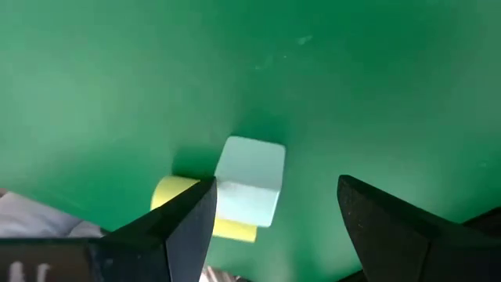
[INFO] hand lateral shift for the cube at (x=249, y=180): Left by 1.2 cm.
[INFO] distance camera to the cube at (x=249, y=180): 11.4 cm.
